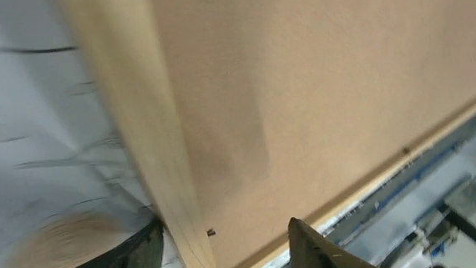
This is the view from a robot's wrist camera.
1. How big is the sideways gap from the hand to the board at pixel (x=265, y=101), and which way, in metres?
0.017 m to the right or so.
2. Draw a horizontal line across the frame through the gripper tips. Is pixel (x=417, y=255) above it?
No.
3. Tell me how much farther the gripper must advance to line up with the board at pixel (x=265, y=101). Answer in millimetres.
Estimated 29 mm.
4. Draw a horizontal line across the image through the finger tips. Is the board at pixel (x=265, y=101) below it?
No.
